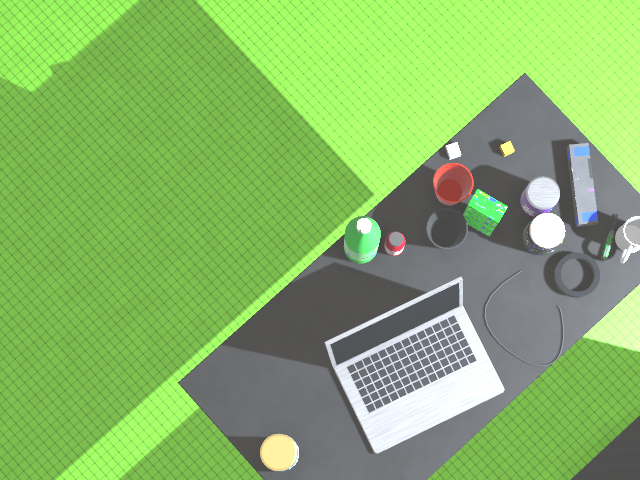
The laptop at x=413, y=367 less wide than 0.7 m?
yes
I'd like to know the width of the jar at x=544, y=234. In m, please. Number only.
0.10
